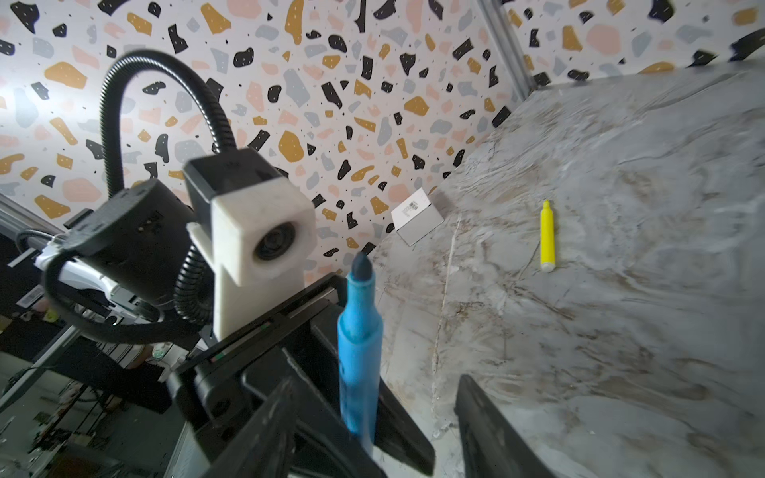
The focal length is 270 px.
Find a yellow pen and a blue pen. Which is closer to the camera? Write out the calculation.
Yellow pen: pixel (548, 230), depth ≈ 36.4 cm
Blue pen: pixel (359, 324), depth ≈ 8.2 cm
Comparison: 8.2 < 36.4
Closer to the camera: blue pen
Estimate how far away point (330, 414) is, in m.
0.108
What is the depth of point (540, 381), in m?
0.273
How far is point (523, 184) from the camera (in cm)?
47.1
